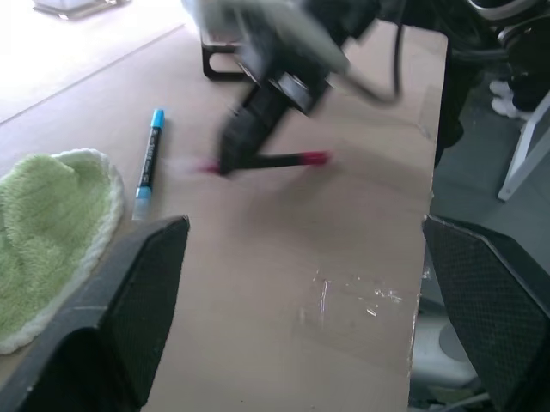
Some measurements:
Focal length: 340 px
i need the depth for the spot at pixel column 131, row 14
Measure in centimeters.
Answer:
51.4
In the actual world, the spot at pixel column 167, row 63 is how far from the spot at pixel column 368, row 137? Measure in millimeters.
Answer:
262
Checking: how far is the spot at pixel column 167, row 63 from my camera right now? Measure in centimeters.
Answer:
41.3
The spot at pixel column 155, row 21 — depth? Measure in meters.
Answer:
0.504
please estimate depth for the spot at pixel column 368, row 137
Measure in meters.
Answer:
0.336
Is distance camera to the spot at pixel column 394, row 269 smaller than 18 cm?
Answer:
no
